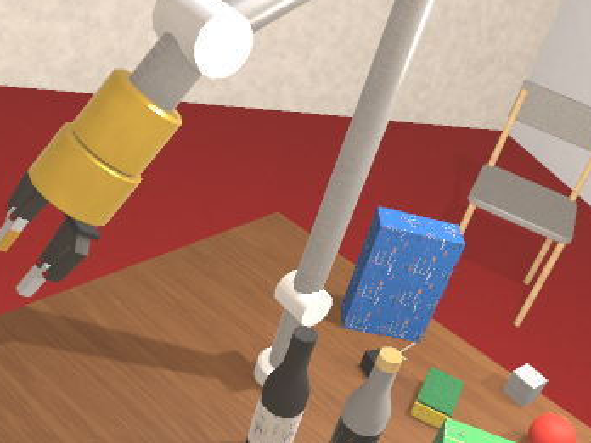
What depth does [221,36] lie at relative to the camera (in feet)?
1.98

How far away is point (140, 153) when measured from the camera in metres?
0.63

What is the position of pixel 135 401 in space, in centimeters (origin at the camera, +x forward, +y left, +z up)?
(101.0, 22.4, -25.2)

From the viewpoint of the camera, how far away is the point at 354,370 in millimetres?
1175

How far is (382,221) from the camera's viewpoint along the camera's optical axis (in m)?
1.17

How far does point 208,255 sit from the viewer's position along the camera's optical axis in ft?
4.43

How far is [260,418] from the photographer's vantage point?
35.85 inches

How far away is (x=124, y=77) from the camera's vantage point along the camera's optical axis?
0.62m

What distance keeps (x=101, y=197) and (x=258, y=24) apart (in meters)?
0.20

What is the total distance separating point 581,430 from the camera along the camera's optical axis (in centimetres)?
118.6

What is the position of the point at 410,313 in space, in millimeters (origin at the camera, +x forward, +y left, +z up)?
(1247, -201, -161)

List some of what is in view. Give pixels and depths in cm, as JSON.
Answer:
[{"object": "sponge", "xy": [437, 398], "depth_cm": 111.2}]

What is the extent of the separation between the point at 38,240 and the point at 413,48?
6.936 feet
